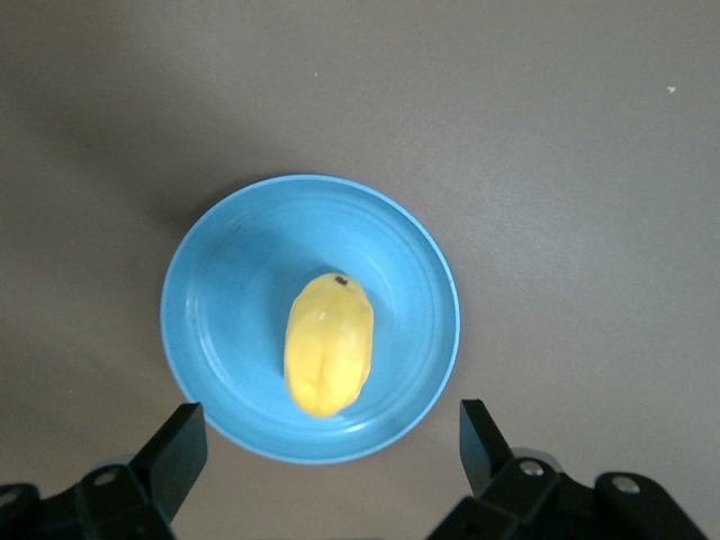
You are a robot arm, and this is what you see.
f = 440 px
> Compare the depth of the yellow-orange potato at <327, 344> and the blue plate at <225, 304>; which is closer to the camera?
the yellow-orange potato
